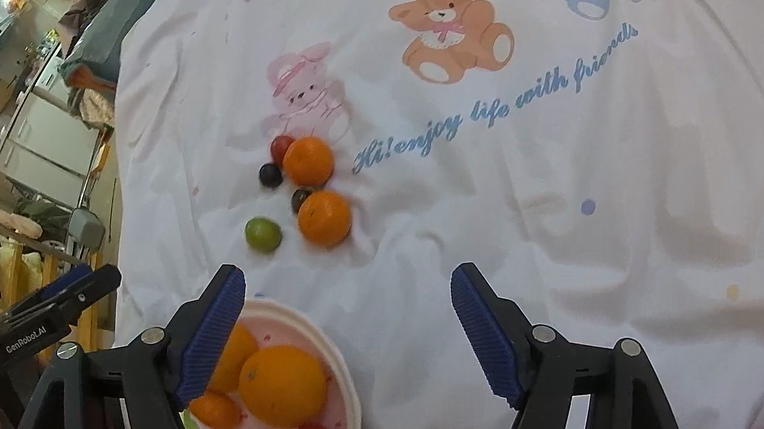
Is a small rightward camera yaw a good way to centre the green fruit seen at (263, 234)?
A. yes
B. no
B.
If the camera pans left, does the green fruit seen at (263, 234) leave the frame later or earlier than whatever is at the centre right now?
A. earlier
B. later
B.
